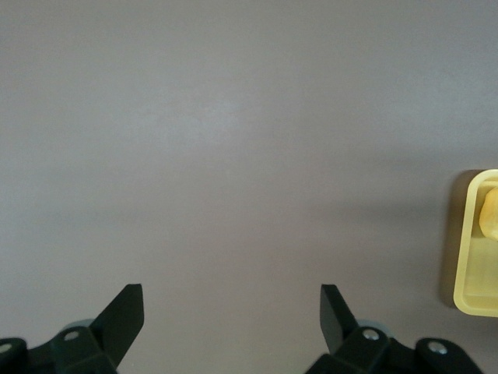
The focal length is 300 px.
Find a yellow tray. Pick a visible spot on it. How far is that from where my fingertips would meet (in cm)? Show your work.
Where the fingertips would meet: at (232, 304), depth: about 16.4 cm
Yellow tray: at (476, 280), depth: about 53.7 cm
Ahead = object depth - fingertip depth = 53.7 - 16.4 = 37.3 cm
Right of the fingertips: about 41.5 cm
Down from the fingertips: about 10.0 cm
Total distance = sqrt(ahead^2 + right^2 + down^2) = sqrt(37.3^2 + 41.5^2 + 10.0^2) = 56.7 cm
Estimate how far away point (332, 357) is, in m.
0.088
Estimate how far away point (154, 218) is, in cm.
61.9
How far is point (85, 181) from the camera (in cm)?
63.0
